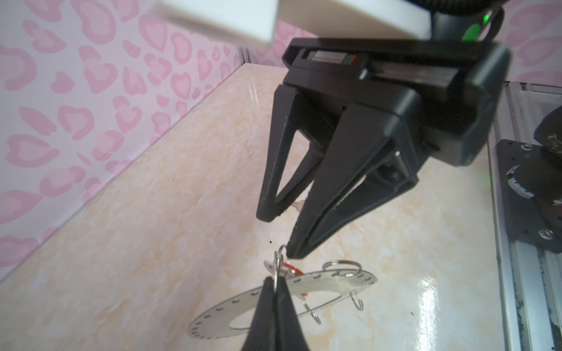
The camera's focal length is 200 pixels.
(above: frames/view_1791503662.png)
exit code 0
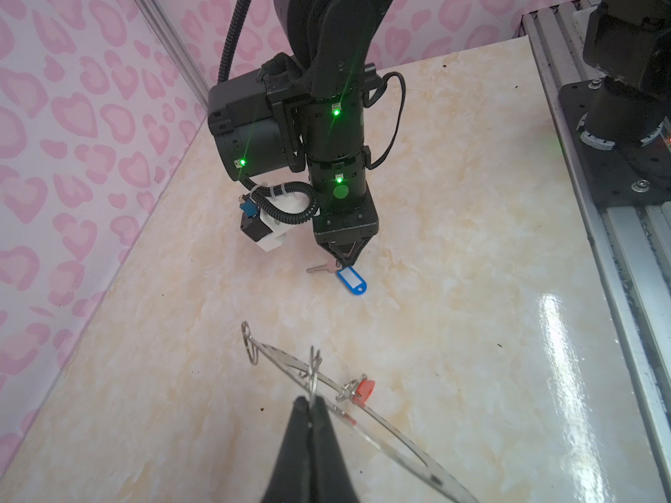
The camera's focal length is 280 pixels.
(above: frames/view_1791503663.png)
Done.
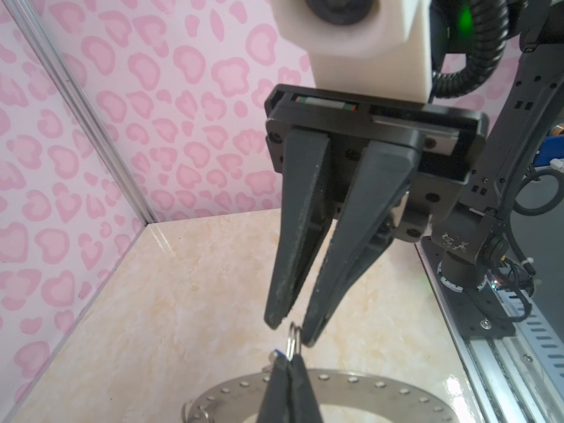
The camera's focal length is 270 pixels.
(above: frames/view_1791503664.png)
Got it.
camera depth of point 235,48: 0.59 m.
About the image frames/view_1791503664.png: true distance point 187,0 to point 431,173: 0.63 m.
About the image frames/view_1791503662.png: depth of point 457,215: 0.31 m.
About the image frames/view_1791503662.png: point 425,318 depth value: 0.25 m.
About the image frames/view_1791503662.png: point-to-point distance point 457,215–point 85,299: 0.61 m.
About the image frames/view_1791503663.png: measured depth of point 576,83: 0.43 m.
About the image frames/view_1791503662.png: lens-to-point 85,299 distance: 0.32 m.
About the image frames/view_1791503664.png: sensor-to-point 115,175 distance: 0.75 m.
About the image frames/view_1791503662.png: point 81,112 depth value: 0.41 m.
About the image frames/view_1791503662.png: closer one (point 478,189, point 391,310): Point 391,310.
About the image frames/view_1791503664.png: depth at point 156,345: 0.49 m.
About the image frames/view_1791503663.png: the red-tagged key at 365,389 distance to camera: 0.30 m.
